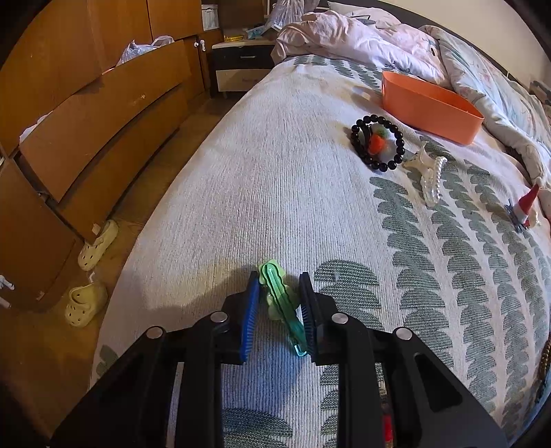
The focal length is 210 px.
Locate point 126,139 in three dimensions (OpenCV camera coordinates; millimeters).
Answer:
(-543, -308, 584)

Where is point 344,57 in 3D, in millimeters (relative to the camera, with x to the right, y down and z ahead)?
(234, -581, 542)

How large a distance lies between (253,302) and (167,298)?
0.246ft

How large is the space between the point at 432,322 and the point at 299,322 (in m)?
0.101

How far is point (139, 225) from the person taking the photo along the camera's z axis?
0.684 meters

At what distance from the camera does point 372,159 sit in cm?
19.8

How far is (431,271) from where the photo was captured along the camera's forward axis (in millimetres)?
136

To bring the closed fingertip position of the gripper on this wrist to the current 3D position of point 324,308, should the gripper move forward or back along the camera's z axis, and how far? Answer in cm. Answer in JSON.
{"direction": "back", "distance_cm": 4.5}

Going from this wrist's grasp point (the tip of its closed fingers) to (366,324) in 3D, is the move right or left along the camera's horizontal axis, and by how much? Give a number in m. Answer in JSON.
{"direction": "right", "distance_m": 0.056}

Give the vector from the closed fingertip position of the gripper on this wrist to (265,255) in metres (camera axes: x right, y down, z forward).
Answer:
(-0.007, -0.015, 0.007)

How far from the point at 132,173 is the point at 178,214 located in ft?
2.413

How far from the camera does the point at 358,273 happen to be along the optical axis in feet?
0.435

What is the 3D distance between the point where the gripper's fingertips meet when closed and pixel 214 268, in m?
0.042

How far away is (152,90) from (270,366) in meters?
0.890

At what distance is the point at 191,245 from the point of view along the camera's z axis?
151 mm

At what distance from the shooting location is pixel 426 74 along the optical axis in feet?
1.647

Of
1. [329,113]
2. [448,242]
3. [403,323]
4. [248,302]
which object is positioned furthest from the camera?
[329,113]

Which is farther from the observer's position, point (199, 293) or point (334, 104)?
point (334, 104)

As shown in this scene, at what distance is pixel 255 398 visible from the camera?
3.36 inches

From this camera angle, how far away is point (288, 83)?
1.178 feet

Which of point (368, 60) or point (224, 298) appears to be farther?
point (368, 60)

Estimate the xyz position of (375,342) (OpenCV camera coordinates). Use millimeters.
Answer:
(38, 46, 67)

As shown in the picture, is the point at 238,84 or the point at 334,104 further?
the point at 238,84

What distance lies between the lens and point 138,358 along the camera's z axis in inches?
1.99

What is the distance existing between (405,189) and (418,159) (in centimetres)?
4.9

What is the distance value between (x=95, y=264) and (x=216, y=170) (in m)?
0.755

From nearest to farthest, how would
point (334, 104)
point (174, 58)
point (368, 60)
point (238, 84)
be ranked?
point (334, 104)
point (368, 60)
point (174, 58)
point (238, 84)
